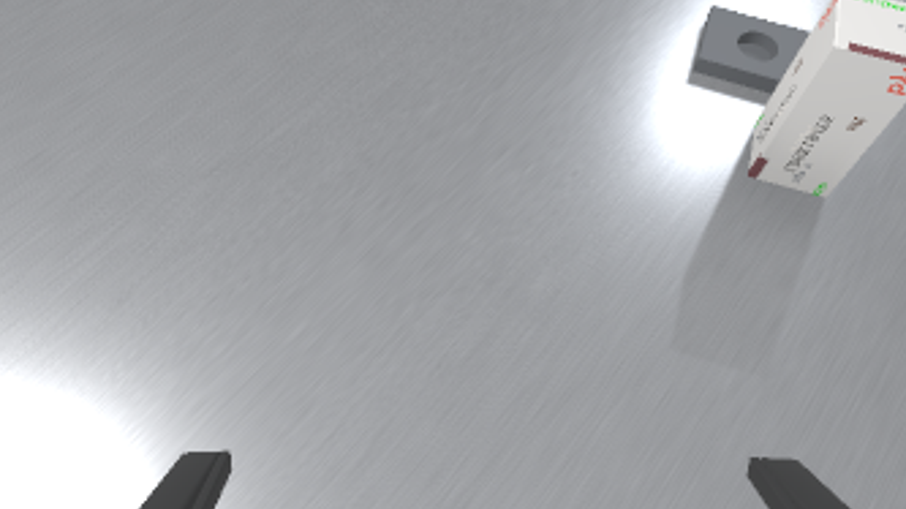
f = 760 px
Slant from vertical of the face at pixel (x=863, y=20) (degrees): 90
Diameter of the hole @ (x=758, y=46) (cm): 2.0
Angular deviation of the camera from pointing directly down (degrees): 32
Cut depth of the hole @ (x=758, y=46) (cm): 0.7
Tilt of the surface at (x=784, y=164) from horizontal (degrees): 90
